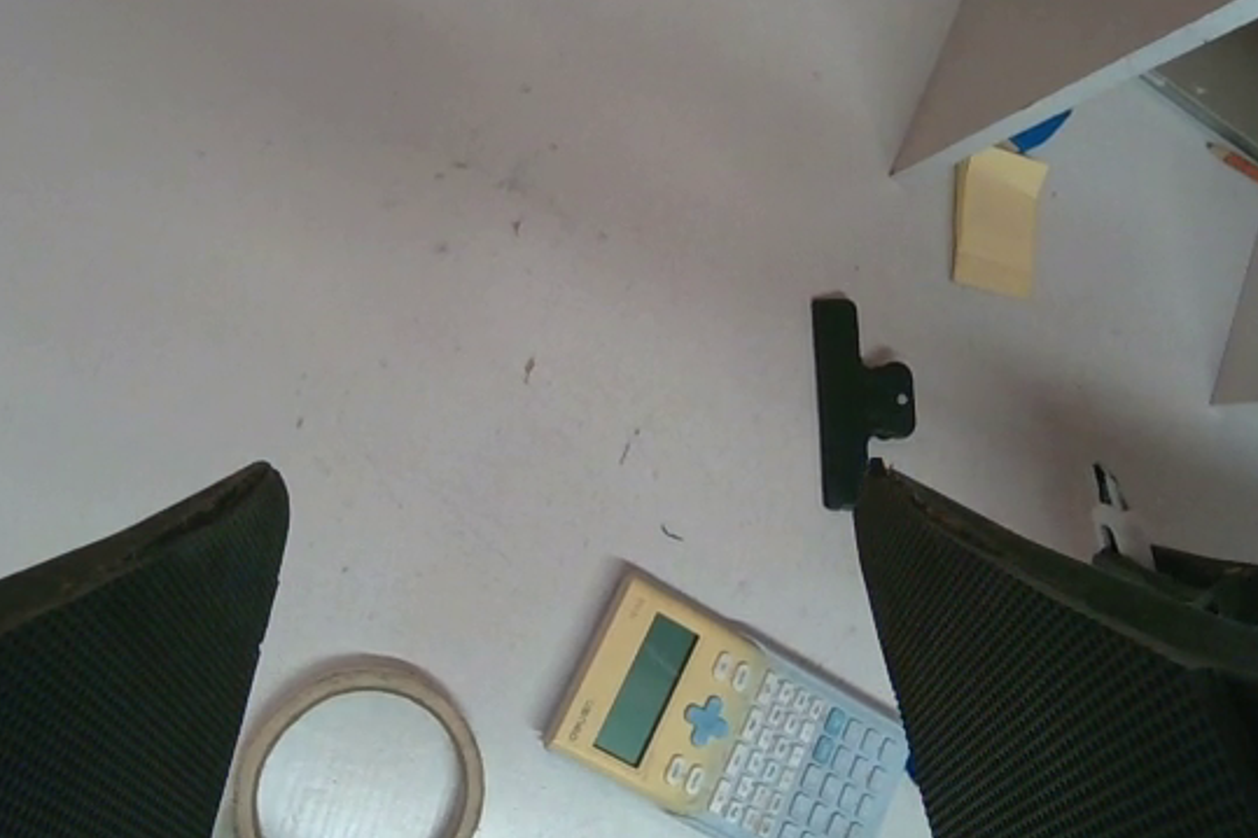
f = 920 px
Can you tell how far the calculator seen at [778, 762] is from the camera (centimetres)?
39.4 centimetres
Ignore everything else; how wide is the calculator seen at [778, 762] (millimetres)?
80 millimetres
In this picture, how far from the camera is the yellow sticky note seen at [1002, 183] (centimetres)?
48.5 centimetres
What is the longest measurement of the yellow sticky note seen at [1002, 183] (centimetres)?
7.2 centimetres
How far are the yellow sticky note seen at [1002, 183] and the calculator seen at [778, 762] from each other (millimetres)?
316 millimetres
